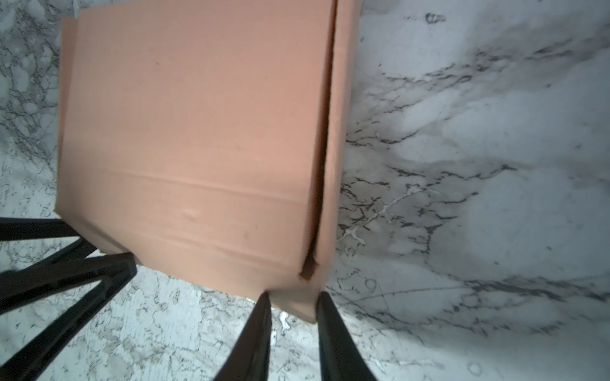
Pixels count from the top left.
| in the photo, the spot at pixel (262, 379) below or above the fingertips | Below. |
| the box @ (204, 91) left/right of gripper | Left. |
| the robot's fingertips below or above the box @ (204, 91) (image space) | Below. |
